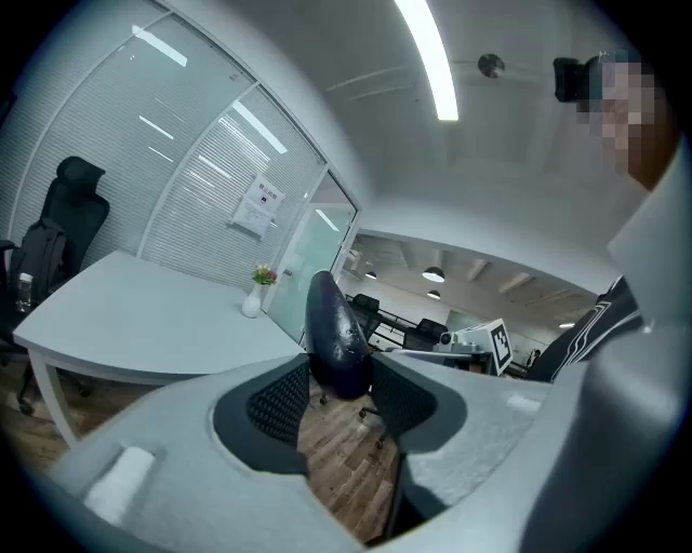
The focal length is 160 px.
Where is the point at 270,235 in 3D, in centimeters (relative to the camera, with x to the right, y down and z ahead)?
(-72.0, -38.5, 148.4)

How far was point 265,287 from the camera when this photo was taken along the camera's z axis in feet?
5.304

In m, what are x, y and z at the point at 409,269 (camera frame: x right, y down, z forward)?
(2.537, -0.238, 6.182)

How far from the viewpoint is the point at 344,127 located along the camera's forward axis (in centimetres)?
175.9

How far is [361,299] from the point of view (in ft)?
7.000

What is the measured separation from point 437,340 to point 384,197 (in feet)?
7.739

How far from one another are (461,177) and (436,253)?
3.210 metres

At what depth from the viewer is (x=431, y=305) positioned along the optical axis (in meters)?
5.854

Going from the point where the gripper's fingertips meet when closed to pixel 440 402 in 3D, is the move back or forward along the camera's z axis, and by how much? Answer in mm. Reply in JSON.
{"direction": "back", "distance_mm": 59}

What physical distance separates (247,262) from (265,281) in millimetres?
678

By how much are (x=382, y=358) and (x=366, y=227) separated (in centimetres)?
263.4

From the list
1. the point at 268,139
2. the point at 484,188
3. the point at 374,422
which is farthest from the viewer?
the point at 484,188

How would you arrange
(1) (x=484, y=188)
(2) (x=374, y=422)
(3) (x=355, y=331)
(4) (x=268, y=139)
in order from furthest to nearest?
1. (1) (x=484, y=188)
2. (2) (x=374, y=422)
3. (4) (x=268, y=139)
4. (3) (x=355, y=331)

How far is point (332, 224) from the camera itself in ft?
7.321

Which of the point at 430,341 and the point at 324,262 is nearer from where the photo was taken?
the point at 430,341

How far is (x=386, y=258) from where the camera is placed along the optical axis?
633.1 cm

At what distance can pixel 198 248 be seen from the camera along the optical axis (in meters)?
0.987

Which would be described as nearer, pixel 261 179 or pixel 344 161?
pixel 261 179

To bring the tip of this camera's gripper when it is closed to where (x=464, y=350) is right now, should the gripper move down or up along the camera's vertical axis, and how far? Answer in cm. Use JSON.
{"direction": "down", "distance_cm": 4.7}

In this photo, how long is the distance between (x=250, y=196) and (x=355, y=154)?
1.701 meters

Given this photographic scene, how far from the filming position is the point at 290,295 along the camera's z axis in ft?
6.414

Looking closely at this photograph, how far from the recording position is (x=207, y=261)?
1065mm

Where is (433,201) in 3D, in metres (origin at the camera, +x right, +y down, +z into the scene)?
(1.327, -1.120, 2.163)

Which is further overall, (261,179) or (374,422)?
(374,422)

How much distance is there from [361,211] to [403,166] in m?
1.223

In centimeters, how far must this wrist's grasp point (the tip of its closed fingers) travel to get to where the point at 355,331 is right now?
1.4

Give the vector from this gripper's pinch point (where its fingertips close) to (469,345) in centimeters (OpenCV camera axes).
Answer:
(16.0, 4.0, 6.8)
